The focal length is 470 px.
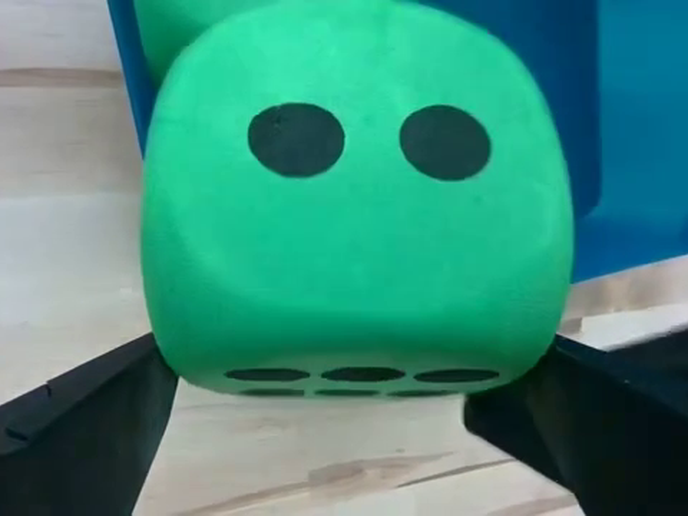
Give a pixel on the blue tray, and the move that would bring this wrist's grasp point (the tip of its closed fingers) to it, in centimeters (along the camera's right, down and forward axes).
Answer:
(648, 131), offset (15.6, -8.6, 14.3)

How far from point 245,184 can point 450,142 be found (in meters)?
0.030

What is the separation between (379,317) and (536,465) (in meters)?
0.084

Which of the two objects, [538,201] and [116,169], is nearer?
[538,201]

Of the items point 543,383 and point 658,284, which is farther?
point 658,284

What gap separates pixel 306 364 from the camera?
7.5 centimetres

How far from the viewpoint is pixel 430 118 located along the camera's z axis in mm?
68

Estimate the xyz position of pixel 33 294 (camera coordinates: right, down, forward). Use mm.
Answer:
(-136, 16, 191)

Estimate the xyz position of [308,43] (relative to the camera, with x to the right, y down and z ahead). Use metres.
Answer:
(-0.005, -0.031, 0.067)

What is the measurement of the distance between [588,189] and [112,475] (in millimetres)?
281

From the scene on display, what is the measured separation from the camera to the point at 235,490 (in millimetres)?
238

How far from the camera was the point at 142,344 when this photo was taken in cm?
9.1

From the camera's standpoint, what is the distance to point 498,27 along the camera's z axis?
0.242 meters

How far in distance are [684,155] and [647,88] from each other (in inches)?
1.56

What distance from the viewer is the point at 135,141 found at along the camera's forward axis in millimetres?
195

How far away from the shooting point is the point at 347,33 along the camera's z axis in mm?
68

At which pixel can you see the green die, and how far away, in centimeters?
(347,215), 6.5 centimeters

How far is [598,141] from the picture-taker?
0.896ft

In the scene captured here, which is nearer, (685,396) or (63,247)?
(685,396)
